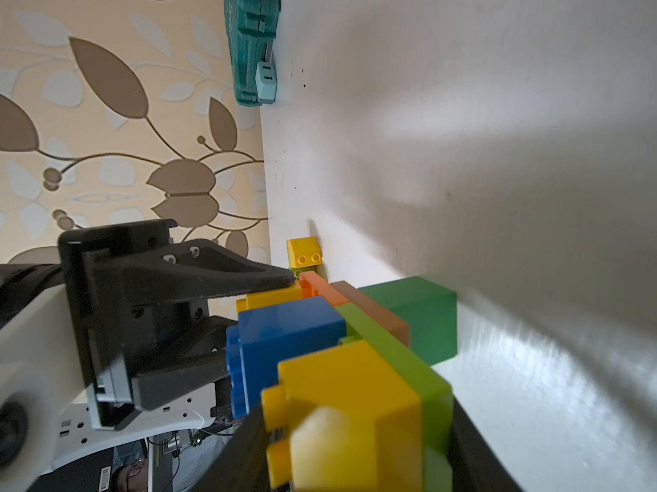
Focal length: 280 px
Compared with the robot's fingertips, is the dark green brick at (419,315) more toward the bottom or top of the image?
top

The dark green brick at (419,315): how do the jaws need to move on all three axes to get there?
right by 31mm, up by 4mm and forward by 37mm

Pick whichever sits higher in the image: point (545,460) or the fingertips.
the fingertips

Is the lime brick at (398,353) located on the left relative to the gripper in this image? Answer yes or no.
no

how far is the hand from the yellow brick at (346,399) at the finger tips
33mm

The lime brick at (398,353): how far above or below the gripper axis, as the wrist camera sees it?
up by 24mm

